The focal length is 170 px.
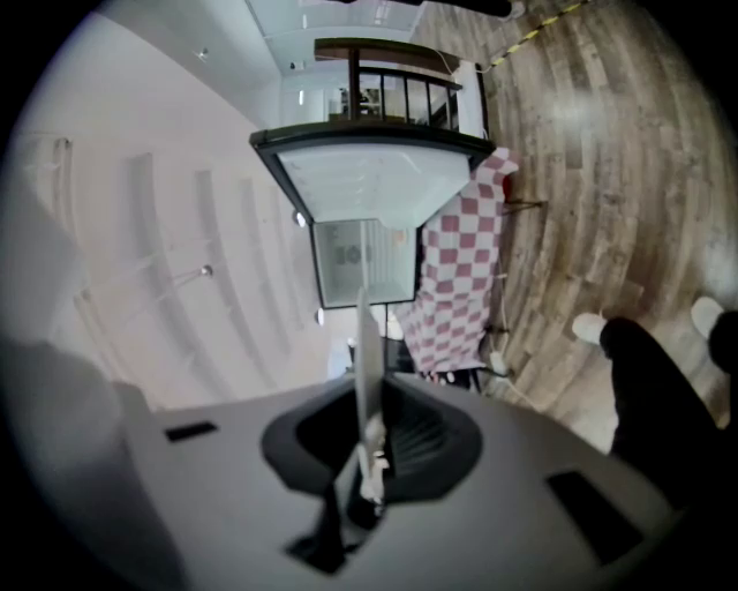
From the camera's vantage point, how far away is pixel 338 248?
2.857 feet

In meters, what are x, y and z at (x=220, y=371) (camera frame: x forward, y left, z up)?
(1.951, 2.250, -1.179)

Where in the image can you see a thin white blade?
[367, 371]

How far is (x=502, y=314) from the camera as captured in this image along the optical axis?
1.100 metres

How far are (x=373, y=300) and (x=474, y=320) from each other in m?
0.535

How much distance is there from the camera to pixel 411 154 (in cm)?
26.9

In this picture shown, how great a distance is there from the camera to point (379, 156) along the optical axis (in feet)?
0.923

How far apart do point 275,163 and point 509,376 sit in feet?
5.426

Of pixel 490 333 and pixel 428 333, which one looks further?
pixel 490 333

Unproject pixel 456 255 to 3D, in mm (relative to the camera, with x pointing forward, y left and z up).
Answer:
(649, -334, 144)

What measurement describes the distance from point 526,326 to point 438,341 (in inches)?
25.90

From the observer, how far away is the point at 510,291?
102.0cm

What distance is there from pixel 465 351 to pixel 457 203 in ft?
2.598

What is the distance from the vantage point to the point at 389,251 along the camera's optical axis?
0.917 meters

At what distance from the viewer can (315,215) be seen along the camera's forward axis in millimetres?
543

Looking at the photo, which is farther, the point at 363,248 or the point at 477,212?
the point at 363,248

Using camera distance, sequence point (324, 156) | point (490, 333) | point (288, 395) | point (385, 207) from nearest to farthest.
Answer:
point (288, 395) < point (324, 156) < point (385, 207) < point (490, 333)

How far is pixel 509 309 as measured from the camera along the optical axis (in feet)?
3.405
